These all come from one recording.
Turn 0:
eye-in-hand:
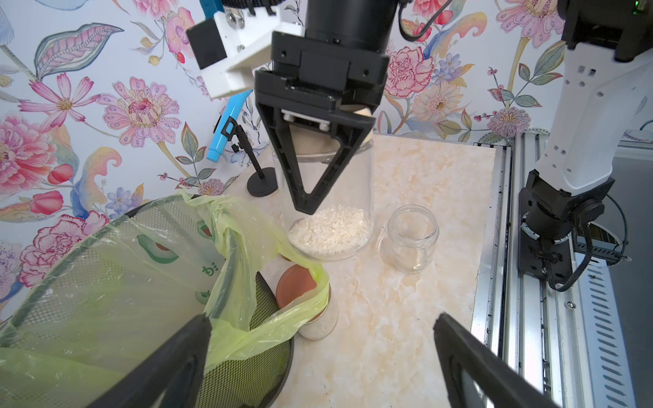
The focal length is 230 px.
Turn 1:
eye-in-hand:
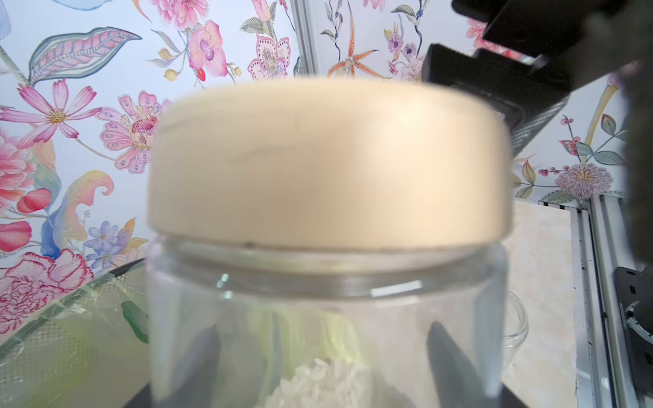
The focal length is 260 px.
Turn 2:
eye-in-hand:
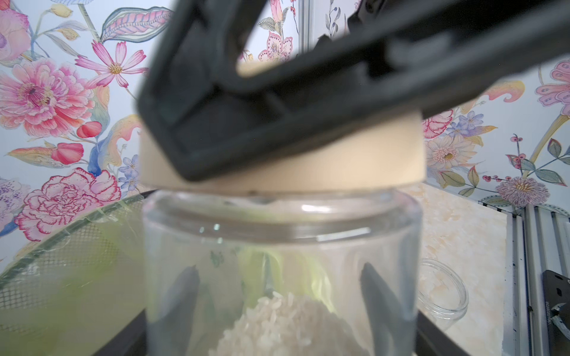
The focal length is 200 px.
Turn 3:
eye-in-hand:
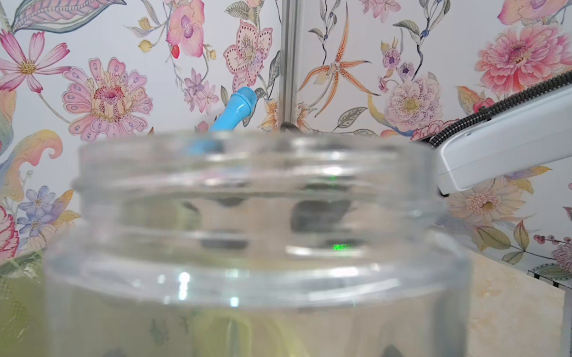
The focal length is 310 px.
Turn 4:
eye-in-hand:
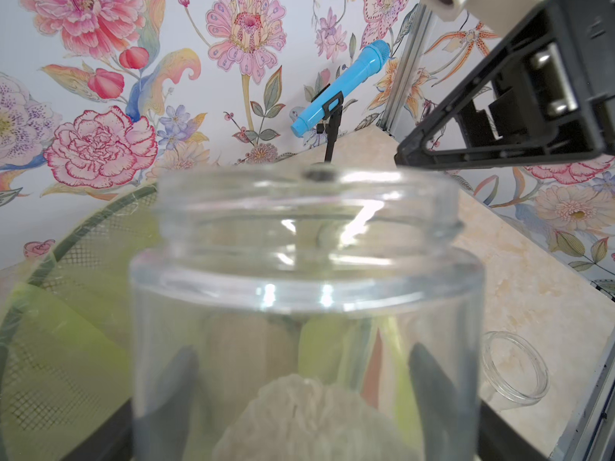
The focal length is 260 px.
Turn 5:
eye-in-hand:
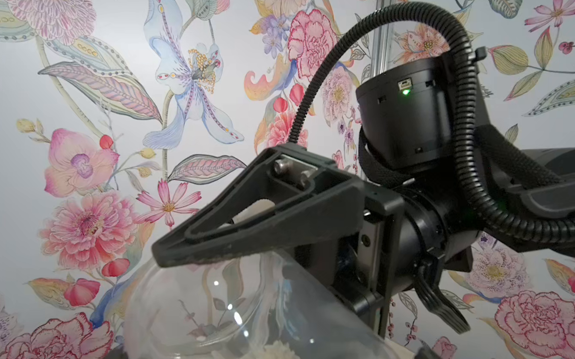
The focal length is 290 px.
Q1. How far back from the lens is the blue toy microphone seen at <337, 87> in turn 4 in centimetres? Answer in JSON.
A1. {"result_cm": 46.5}

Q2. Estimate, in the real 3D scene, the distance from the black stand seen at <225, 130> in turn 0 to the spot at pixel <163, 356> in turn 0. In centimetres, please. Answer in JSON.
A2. {"result_cm": 54.7}

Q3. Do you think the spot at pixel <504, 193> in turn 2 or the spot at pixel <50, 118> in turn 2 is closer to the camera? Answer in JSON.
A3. {"result": "spot at pixel <50, 118> in turn 2"}

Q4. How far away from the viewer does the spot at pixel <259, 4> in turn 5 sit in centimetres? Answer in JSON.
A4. {"result_cm": 58.3}

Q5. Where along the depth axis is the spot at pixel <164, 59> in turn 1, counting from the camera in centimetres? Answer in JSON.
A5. {"result_cm": 47.8}

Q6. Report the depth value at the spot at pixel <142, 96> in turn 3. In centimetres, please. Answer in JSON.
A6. {"result_cm": 55.9}

